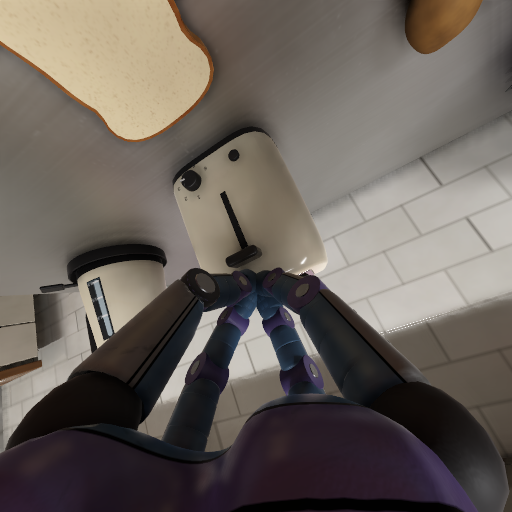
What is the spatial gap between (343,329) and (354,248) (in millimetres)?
550

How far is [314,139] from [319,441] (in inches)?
14.04

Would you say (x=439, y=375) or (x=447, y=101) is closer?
(x=447, y=101)

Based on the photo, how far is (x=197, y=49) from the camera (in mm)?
142

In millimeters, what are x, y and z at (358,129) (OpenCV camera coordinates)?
(175, -216, 316)

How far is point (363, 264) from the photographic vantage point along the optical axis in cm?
53.5

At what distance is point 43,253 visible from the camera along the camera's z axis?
0.302 meters

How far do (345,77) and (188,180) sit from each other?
22.4cm

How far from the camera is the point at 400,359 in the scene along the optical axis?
5.0cm

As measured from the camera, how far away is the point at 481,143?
1.583ft

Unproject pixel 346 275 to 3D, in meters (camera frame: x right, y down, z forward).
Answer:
(0.266, 0.057, 0.545)

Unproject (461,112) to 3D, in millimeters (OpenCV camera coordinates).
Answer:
(433, -302, 390)

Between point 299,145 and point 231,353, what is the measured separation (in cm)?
30.9

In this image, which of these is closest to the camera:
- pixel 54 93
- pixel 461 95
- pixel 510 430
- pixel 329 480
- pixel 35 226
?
pixel 329 480

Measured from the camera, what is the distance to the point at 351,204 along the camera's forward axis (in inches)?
22.25

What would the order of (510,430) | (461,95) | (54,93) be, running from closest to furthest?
(54,93) < (461,95) < (510,430)

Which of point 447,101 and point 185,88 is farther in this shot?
point 447,101

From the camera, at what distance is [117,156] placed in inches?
8.08

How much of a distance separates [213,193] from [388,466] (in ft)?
0.763

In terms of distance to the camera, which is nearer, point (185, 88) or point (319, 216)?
point (185, 88)

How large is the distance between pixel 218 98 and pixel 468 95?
0.482m

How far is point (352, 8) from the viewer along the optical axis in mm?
165

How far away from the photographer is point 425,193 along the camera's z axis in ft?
1.667
